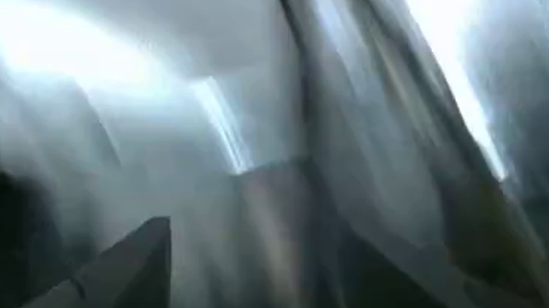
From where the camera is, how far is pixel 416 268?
81 mm

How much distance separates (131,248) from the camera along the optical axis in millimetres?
83

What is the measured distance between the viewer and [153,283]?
0.08m

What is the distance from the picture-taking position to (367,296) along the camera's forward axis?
9.5 centimetres

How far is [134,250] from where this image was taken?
82mm

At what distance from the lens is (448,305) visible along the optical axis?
7.0 centimetres
